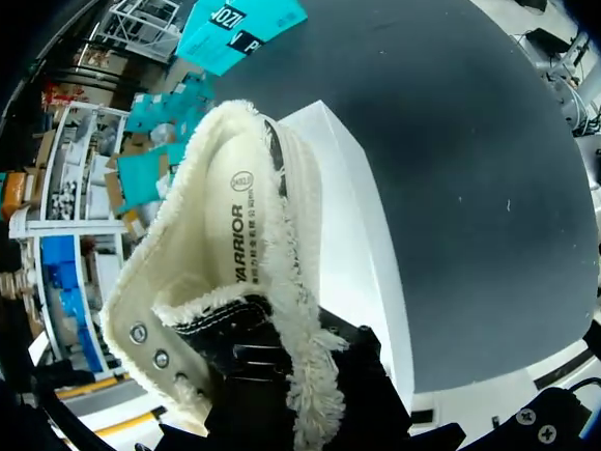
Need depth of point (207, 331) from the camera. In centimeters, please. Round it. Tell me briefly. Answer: Approximately 7 cm.
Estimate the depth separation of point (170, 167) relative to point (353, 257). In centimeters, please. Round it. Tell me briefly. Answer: About 94 cm further away.
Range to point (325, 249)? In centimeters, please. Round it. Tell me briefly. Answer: 16 cm.
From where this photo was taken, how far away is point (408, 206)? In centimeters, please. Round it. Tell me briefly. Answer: 26 cm from the camera.
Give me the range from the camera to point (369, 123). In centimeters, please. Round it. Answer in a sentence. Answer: That's 29 cm.
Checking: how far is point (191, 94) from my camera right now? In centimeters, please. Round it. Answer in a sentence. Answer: Point (191, 94) sits about 156 cm away.
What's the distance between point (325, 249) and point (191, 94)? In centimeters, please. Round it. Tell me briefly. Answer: Around 211 cm.
